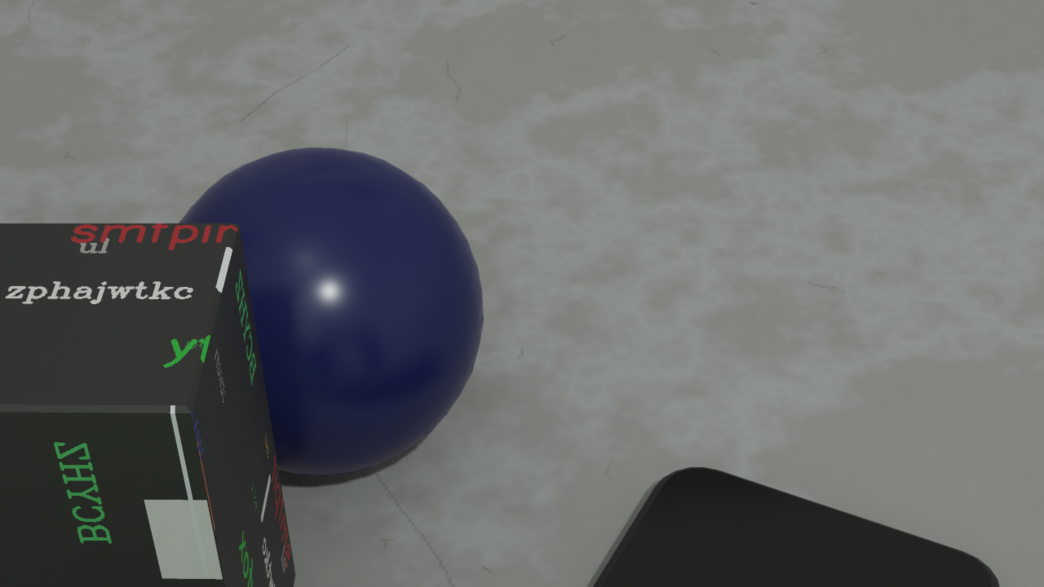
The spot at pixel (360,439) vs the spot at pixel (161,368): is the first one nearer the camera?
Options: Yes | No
No

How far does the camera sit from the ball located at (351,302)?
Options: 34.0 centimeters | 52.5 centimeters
34.0 centimeters

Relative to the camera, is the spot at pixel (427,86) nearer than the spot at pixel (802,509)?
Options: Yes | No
No

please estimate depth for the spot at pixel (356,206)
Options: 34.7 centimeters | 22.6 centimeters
34.7 centimeters

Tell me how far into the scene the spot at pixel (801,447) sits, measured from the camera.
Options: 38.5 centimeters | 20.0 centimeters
38.5 centimeters

